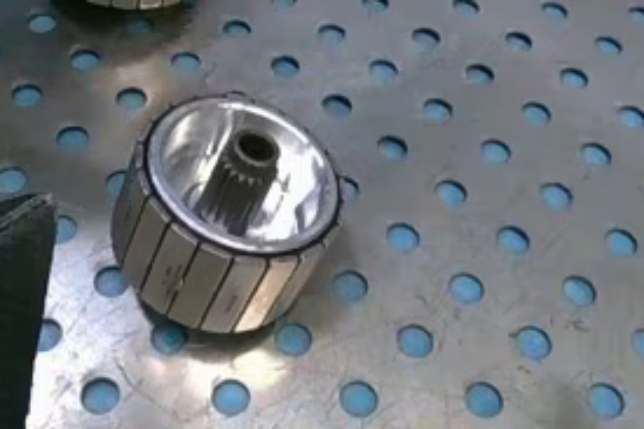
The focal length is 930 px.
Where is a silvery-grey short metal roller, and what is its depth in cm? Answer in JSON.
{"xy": [230, 202], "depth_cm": 14.6}
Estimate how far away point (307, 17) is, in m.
0.212
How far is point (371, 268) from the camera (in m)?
0.173
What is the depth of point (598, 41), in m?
0.216
